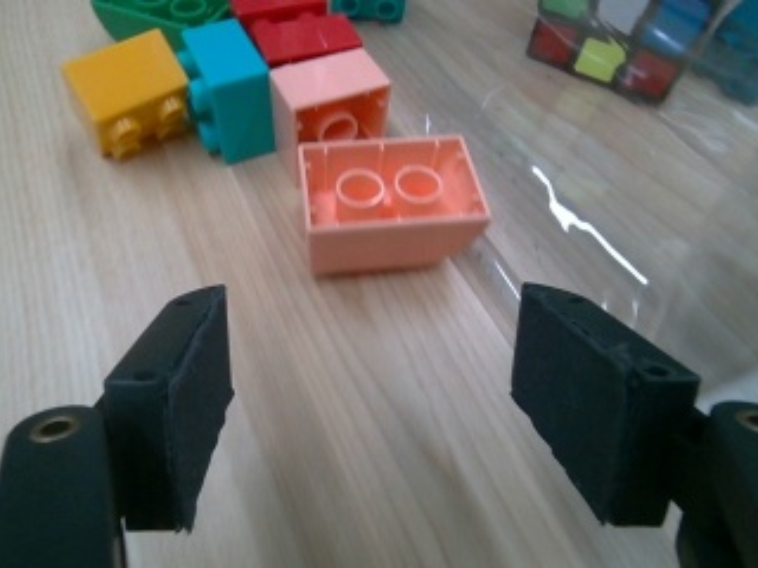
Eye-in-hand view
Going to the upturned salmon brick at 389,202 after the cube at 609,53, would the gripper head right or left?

left

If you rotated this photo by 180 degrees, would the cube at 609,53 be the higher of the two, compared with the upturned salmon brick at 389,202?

no

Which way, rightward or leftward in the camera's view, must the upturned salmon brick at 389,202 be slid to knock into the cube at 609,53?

rightward

